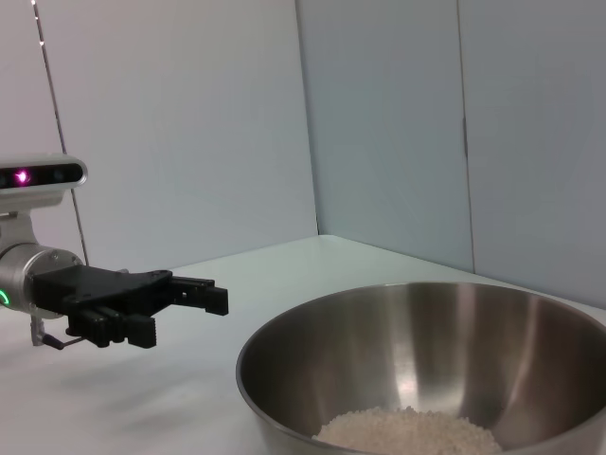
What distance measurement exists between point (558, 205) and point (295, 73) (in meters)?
0.52

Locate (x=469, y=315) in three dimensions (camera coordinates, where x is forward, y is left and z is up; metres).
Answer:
(0.420, -0.116, -0.063)

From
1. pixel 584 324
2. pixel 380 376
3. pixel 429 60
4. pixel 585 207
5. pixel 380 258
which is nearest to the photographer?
pixel 584 324

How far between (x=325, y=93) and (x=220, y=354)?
1.667 ft

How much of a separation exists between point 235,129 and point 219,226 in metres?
0.16

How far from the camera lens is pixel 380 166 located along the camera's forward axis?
853 mm

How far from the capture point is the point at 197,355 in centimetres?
58.7

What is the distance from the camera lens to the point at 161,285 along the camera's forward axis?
1.559 ft

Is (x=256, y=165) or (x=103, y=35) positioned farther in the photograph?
(x=256, y=165)

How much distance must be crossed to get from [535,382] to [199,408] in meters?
0.26

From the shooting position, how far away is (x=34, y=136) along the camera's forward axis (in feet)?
2.62

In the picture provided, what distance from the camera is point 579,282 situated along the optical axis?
0.60 meters

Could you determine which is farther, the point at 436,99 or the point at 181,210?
the point at 181,210

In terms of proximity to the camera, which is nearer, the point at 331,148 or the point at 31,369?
the point at 31,369

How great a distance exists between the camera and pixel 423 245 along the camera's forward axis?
80.9 centimetres

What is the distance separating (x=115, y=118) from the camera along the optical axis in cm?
84.5

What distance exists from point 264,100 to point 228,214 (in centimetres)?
19.8

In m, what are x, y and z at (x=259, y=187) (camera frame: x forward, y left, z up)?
(0.978, 0.085, 0.071)

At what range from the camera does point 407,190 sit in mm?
811

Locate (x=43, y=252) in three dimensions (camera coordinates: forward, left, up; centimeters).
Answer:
(47.6, 21.9, -2.0)

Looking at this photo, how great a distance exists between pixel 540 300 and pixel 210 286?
10.62 inches

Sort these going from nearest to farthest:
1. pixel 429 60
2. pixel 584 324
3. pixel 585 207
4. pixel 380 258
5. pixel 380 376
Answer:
pixel 584 324, pixel 380 376, pixel 585 207, pixel 429 60, pixel 380 258

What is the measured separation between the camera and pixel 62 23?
0.79 m
